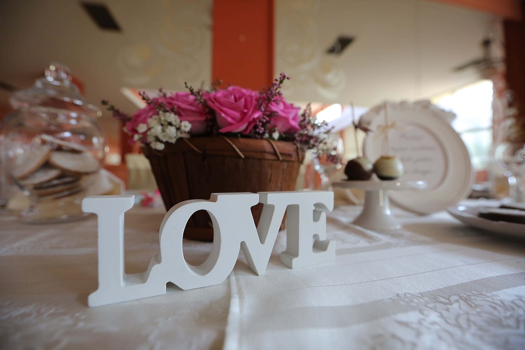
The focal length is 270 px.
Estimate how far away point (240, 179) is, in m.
0.356
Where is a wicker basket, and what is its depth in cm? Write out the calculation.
Location: (222, 172)
Endpoints: (155, 180), (302, 161)
Apparent size = √((302 - 155)² + (180 - 161)²) = 148 px
Real size ≈ 19.8 cm
Depth = focal length · real size / apparent size = 270 · 19.8 / 148 = 36.1 cm
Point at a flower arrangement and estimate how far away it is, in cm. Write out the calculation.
Location: (225, 117)
Endpoints: (102, 103), (325, 122)
Apparent size = √((325 - 102)² + (122 - 103)²) = 224 px
Real size ≈ 30.2 cm
Depth = focal length · real size / apparent size = 270 · 30.2 / 224 = 36.4 cm
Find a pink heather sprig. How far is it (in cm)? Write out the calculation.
Location: (264, 106)
Endpoints: (256, 138), (281, 73)
Apparent size = √((281 - 256)² + (138 - 73)²) = 70 px
Real size ≈ 9.4 cm
Depth = focal length · real size / apparent size = 270 · 9.4 / 70 = 36.3 cm
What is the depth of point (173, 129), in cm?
33.8
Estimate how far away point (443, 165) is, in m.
0.598
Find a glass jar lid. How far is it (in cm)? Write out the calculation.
Location: (54, 93)
Endpoints: (11, 94), (99, 109)
Apparent size = √((99 - 11)² + (109 - 94)²) = 89 px
Real size ≈ 18.2 cm
Depth = focal length · real size / apparent size = 270 · 18.2 / 89 = 55.2 cm
